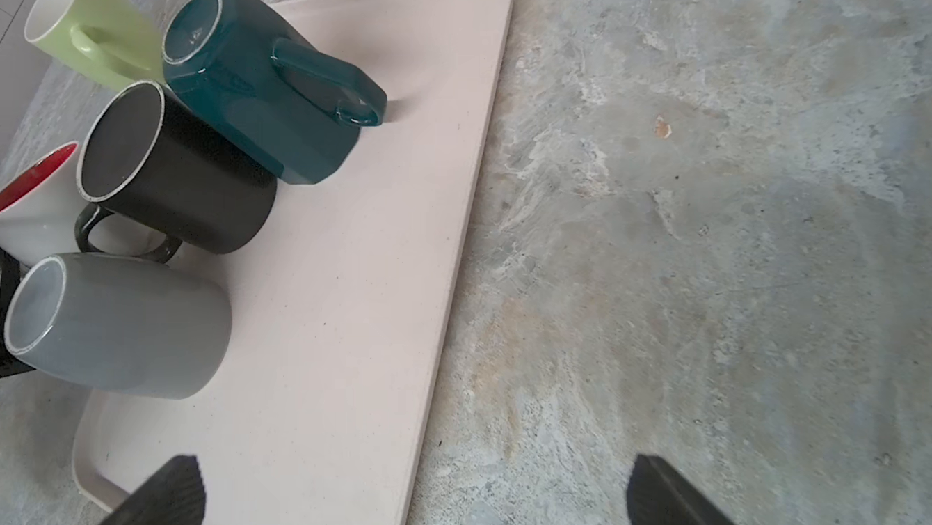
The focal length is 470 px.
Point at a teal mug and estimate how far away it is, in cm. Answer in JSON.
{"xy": [289, 101], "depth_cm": 28.9}
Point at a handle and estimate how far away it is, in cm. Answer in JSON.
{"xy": [335, 74], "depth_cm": 27.8}
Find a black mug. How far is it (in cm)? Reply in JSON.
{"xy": [164, 173], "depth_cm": 28.7}
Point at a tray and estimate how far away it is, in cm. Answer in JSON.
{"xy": [303, 429], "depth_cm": 27.8}
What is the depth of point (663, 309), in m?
0.217
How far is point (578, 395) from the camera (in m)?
0.221
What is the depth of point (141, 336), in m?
0.283
